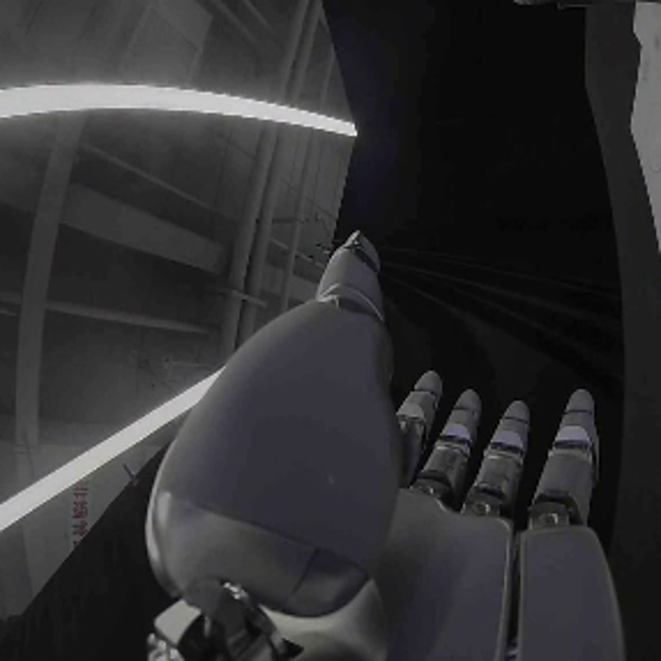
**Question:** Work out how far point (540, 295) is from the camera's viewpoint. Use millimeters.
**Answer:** Somewhere near 888 millimeters.

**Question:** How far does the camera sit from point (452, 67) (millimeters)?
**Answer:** Roughly 1138 millimeters.

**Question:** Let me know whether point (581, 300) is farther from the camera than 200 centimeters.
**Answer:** no

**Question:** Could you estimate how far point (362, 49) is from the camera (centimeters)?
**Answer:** Maybe 137.6 centimeters.

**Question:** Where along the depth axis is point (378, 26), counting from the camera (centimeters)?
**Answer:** It's 123.3 centimeters away.

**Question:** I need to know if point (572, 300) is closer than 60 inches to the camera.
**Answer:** yes

